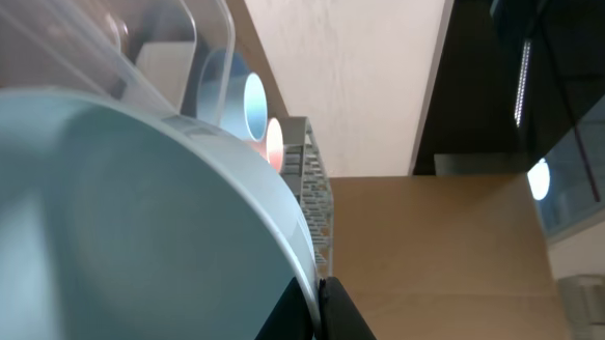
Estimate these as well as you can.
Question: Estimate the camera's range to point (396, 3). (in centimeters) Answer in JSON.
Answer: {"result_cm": 59.2}

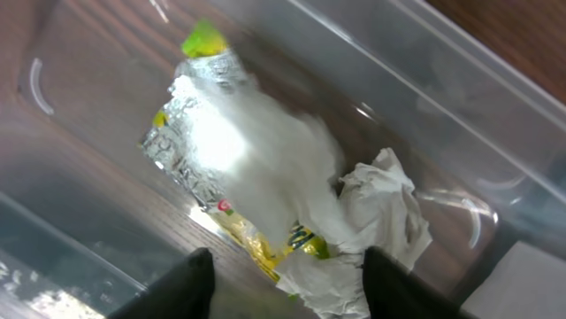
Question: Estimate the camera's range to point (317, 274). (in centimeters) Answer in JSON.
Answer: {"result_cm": 14.5}

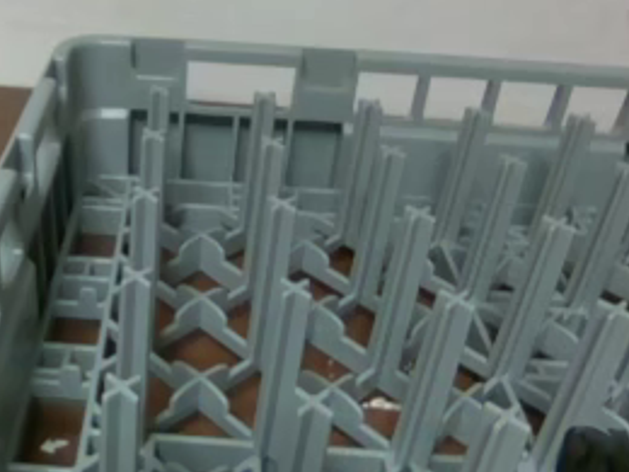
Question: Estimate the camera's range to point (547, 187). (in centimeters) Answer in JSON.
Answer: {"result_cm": 44.4}

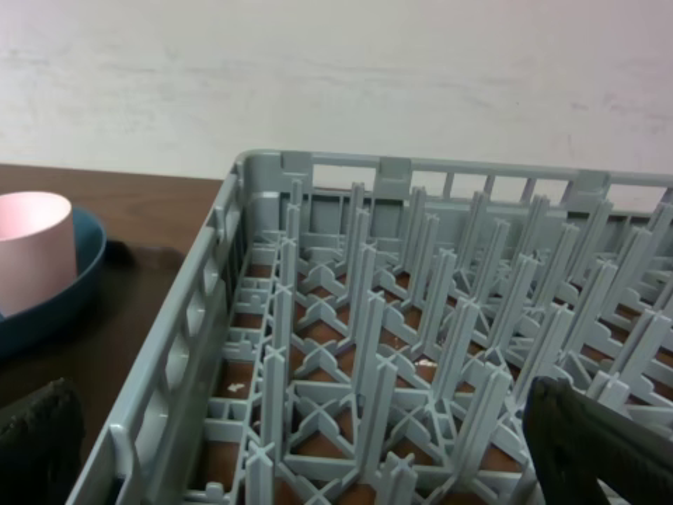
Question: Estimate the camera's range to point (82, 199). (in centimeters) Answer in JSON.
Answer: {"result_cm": 53.0}

